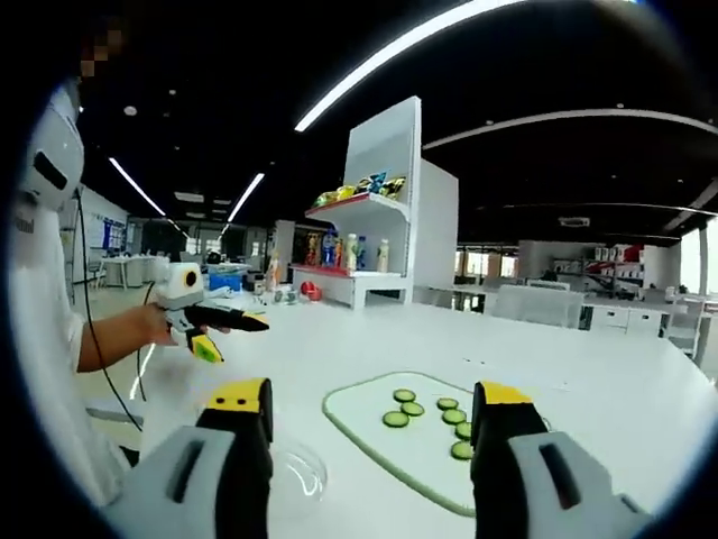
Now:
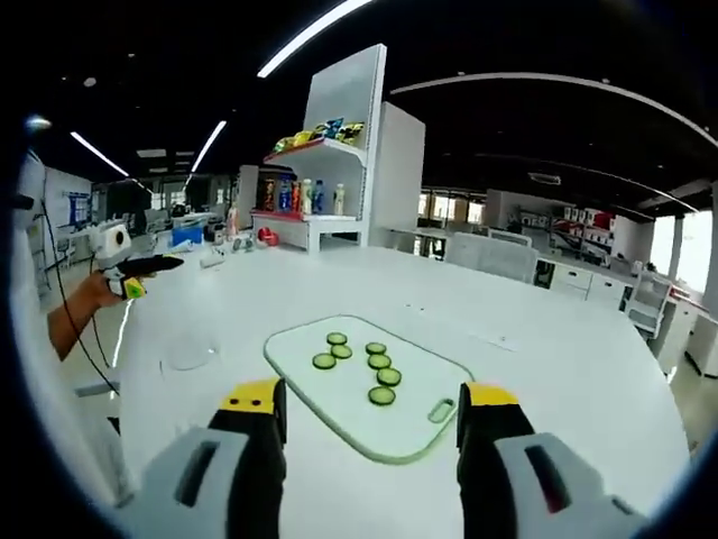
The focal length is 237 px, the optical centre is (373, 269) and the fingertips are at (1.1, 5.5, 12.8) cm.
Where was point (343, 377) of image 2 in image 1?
[420, 435]
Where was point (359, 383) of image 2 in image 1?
[438, 440]
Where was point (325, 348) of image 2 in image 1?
[395, 406]
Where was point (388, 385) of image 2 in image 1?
[467, 439]
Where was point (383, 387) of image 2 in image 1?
[463, 442]
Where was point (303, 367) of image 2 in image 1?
[372, 425]
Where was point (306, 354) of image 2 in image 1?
[374, 411]
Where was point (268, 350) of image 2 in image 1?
[329, 407]
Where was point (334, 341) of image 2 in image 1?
[403, 399]
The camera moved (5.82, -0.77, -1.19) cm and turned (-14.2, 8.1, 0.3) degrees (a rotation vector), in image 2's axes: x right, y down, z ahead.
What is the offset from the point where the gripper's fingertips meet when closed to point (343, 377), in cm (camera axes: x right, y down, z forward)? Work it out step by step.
Match in image 1: (420, 435)
Lens distortion: too large to triangulate
Depth ≈ 28.1 cm
Right of the camera ≈ -3.9 cm
Down from the camera ≈ 13.9 cm
From the fingertips = (right, down, depth) − fingertips = (-3.9, 13.9, 28.1) − (1.1, 5.5, 12.8) = (-5.0, 8.4, 15.3) cm
Between the fingers? no
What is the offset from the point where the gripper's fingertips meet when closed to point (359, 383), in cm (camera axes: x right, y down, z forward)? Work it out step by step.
Match in image 1: (438, 440)
Lens distortion: too large to triangulate
Depth ≈ 27.4 cm
Right of the camera ≈ -1.8 cm
Down from the camera ≈ 14.3 cm
From the fingertips = (right, down, depth) − fingertips = (-1.8, 14.3, 27.4) − (1.1, 5.5, 12.8) = (-2.9, 8.8, 14.6) cm
Between the fingers? no
